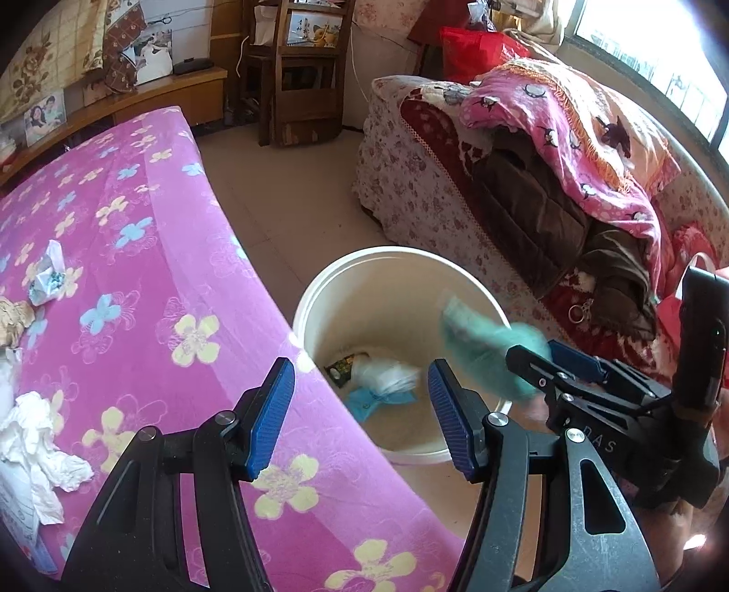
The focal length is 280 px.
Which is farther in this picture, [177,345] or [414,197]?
[414,197]

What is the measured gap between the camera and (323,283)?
314 mm

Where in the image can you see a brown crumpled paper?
(14, 319)

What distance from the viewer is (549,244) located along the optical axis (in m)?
0.409

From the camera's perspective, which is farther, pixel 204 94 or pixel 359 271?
pixel 204 94

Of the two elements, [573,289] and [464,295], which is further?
[573,289]

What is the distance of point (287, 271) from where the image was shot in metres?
0.762

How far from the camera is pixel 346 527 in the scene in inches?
4.44

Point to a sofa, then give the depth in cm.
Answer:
(410,201), 71.4 cm

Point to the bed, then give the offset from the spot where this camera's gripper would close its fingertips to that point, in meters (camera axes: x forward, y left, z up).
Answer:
(137, 255), offset (0.052, 0.192, 0.071)

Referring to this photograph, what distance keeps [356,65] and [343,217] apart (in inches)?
35.19

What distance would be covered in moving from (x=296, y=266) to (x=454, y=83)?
2.190 ft

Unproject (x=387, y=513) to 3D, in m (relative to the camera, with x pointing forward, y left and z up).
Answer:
(0.121, -0.015, -0.119)

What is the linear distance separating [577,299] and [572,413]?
42.8 centimetres

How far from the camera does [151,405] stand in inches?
4.94

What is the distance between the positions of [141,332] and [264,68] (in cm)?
125.4

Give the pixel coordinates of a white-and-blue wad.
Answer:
(48,273)

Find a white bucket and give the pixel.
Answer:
[319, 301]

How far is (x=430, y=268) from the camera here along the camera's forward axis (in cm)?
37.1

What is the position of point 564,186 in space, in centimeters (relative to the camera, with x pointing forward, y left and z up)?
(39.4, -38.0, 20.7)

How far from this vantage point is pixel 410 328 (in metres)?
0.465

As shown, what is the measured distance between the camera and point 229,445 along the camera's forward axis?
2.64 inches

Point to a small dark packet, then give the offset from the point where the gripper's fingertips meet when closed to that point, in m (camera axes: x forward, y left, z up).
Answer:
(342, 367), offset (0.366, 0.033, -0.091)
